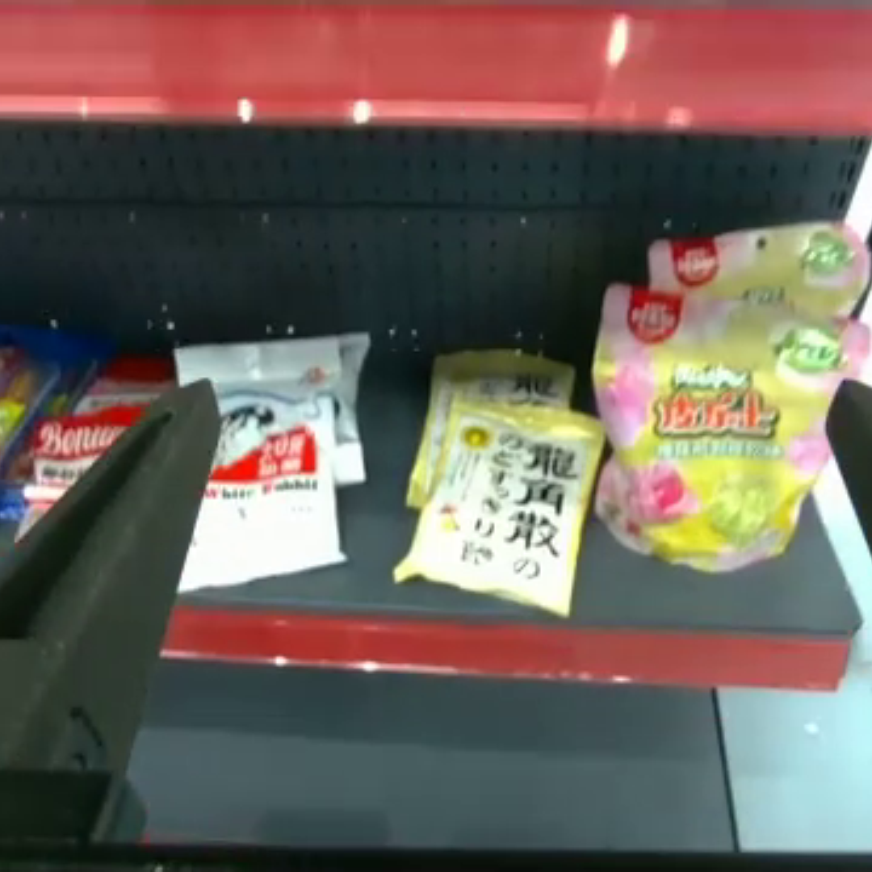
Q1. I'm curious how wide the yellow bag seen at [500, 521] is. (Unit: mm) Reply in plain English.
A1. 121 mm wide.

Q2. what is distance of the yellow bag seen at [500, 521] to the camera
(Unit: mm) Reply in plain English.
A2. Estimated at 618 mm.

